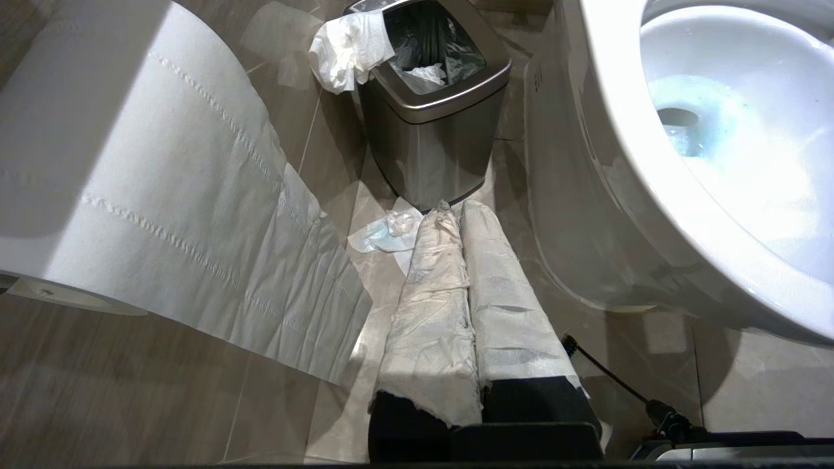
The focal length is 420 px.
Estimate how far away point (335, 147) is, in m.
0.662
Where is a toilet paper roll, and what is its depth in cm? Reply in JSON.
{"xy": [163, 217], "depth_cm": 14.0}
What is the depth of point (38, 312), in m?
0.204
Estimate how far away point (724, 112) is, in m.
0.558
